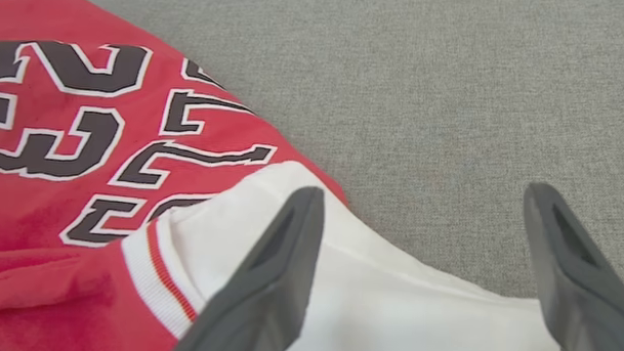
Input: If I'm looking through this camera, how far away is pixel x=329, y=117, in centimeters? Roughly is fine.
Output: Looks like 26 centimeters.
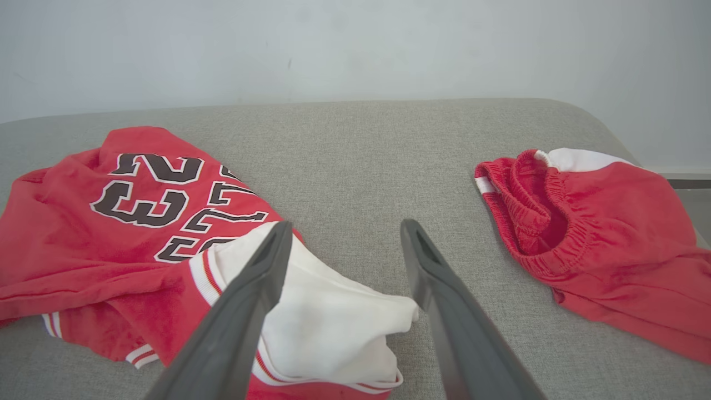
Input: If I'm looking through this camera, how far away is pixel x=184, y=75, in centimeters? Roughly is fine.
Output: Looks like 52 centimeters.
